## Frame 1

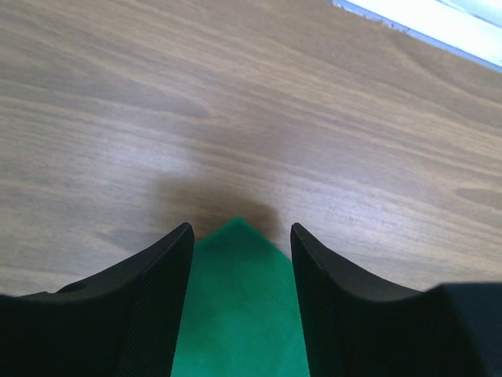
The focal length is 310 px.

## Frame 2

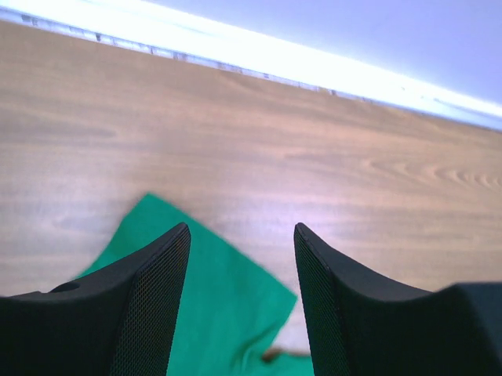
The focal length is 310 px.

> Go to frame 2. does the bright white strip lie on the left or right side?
Left
